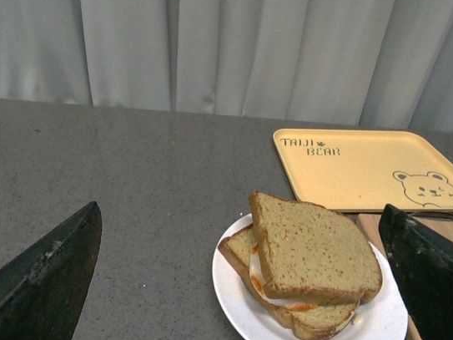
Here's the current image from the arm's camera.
Does the TCP fall short of the plate near (254, 324) after 0.2m along its heading?
No.
Exercise: find the lateral displacement from the fingertips to the plate near (254, 324).
It's 0.035m right.
in gripper frame, up/down to the plate near (254, 324)?
A correction of 0.233m down.
